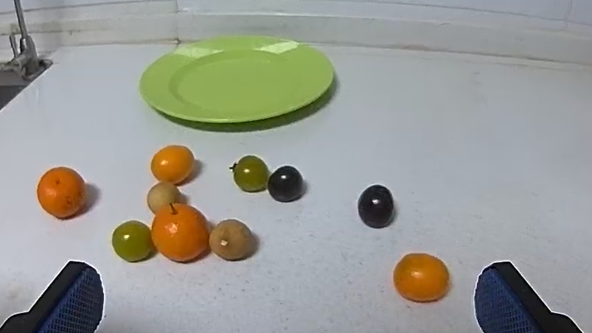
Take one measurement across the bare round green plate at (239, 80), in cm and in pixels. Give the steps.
Physical span ≈ 21.8 cm
Edges: (138, 85), (335, 79)
Span in the image = √((335 - 138)² + (85 - 79)²) = 197 px
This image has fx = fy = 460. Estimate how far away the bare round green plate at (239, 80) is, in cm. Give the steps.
Depth = focal length · physical span / span in the image = 460 · 21.8 / 197 = 50.9 cm
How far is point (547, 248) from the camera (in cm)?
29.6
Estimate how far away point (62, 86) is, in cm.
53.7
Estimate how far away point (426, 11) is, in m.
0.600
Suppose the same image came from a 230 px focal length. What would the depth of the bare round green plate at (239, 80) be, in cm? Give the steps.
Depth = focal length · physical span / span in the image = 230 · 21.8 / 197 = 25.5 cm
